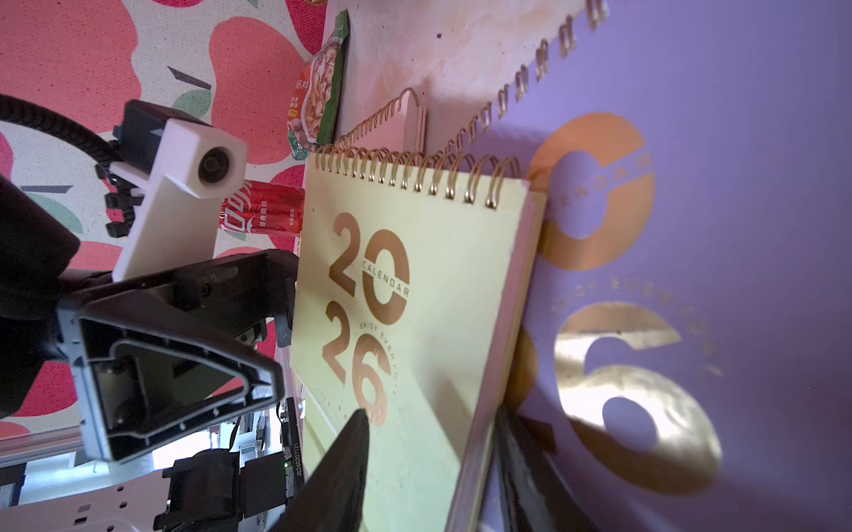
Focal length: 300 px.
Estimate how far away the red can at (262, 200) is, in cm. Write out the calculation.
Real size ≈ 6.3 cm
Edge pixels: (259, 233), (265, 183)
Size in the image = √((265 - 259)² + (233 - 183)²) = 50 px
Depth = focal length · real size / size in the image = 300 · 6.3 / 50 = 37.8 cm
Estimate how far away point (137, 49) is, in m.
0.376
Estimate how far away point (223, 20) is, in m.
0.396
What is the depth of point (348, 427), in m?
0.086
